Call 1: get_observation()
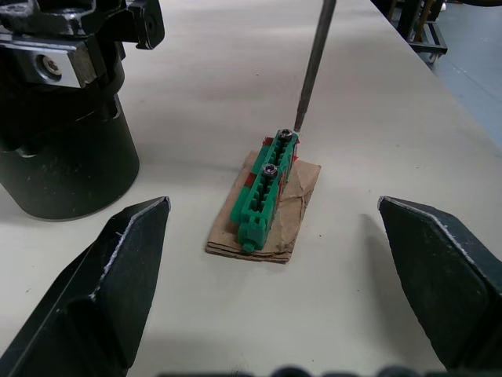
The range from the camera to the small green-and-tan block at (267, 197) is 9.7 cm.
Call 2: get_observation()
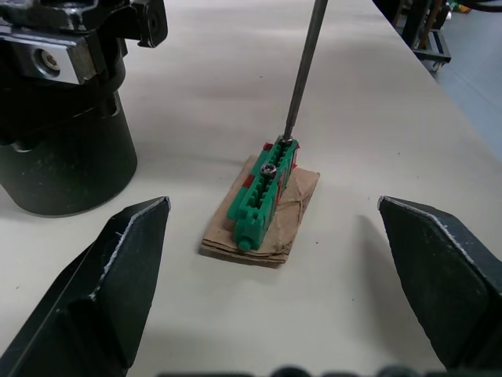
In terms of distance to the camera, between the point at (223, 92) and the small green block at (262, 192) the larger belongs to the point at (223, 92).
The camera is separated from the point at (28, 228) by 10.5 cm.
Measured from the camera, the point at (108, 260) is 6.3 cm away.
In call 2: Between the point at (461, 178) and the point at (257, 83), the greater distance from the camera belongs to the point at (257, 83).
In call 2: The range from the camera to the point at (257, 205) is 9.8 cm.
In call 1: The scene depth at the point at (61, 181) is 9.9 cm.
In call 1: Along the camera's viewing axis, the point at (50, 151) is 9.0 cm out.
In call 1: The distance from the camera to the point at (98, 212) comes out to 11.3 cm.
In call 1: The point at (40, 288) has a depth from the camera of 9.1 cm.
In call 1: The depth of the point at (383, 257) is 9.9 cm.
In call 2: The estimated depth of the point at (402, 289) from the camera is 9.3 cm.
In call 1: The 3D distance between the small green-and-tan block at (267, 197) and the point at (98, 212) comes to 6.3 cm.
